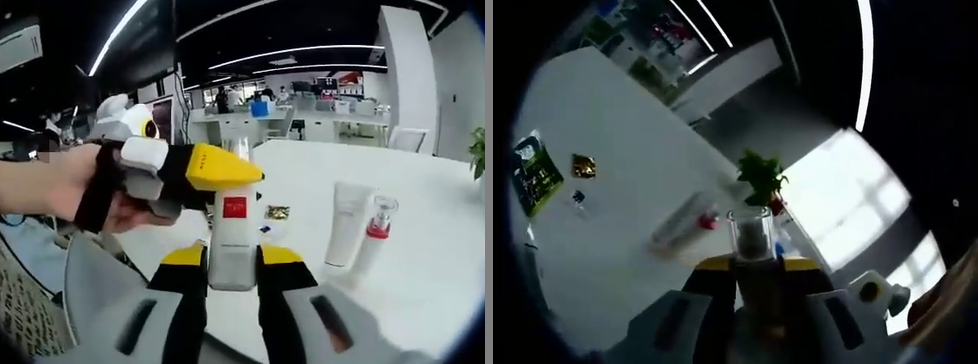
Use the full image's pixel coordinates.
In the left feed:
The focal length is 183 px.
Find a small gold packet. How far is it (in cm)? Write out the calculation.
Pixel: (278, 213)
Opposite edges: (265, 212), (289, 214)
Apparent size = sqrt((289 - 265)**2 + (214 - 212)**2) = 24 px
True size ~ 6.6 cm
Depth = focal length * true size / apparent size = 183 * 6.6 / 24 = 50.3 cm
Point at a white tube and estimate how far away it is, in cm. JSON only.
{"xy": [345, 221], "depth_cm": 22.2}
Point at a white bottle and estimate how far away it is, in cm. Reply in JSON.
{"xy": [233, 239], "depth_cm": 10.0}
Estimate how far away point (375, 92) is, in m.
3.97
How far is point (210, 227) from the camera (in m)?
0.47
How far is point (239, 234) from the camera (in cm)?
10.2
